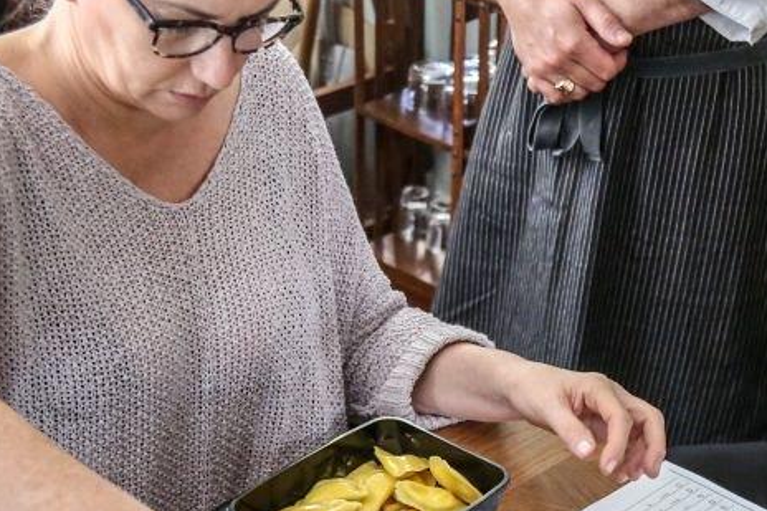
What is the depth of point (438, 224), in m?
3.498
